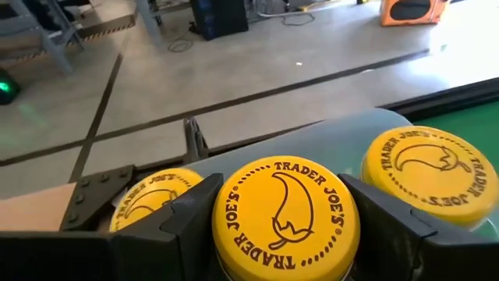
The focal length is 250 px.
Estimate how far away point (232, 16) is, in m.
2.31
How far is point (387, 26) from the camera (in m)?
2.06
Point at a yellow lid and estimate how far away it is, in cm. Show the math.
Location: (286, 225)
Endpoints: (212, 218), (358, 218)
Apparent span = 358 - 212 = 146 px
Actual span ≈ 4.5 cm
Depth = focal length × actual span / apparent span = 250 × 4.5 / 146 = 7.7 cm
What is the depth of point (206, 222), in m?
0.08
